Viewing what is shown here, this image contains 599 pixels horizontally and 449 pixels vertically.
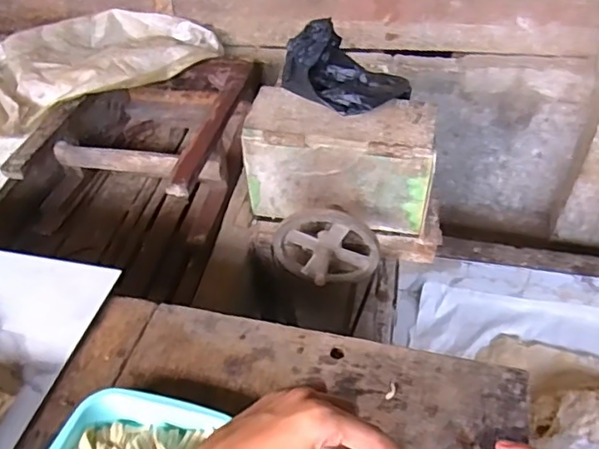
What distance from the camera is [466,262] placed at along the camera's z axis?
168.5 centimetres

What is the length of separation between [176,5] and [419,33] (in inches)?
29.39

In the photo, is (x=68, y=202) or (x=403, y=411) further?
(x=68, y=202)

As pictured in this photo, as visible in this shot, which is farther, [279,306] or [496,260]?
[496,260]

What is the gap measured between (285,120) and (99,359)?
500 mm

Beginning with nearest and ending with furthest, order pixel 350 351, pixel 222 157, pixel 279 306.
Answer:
pixel 350 351
pixel 279 306
pixel 222 157

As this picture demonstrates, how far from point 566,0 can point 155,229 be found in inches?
51.67

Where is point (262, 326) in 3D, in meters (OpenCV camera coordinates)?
(-0.052, 0.146, 0.832)

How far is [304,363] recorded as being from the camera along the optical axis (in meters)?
0.781

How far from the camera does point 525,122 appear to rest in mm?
1752

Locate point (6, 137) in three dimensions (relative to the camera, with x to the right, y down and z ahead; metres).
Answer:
(-0.750, -0.226, 1.502)

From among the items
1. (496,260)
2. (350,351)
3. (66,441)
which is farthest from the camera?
(496,260)

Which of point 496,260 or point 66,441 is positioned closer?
point 66,441

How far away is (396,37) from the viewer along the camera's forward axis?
1.717 metres

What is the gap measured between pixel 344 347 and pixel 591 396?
955mm

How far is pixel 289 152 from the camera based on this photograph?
105.0 cm

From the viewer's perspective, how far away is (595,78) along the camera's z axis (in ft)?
5.430

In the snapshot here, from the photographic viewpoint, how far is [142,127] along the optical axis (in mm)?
1758

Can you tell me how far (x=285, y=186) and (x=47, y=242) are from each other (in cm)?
70.3

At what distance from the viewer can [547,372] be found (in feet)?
5.322

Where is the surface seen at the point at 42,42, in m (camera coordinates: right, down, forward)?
(-0.738, -0.525, 1.666)

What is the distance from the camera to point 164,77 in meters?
1.584

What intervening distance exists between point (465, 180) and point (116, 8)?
1304 millimetres
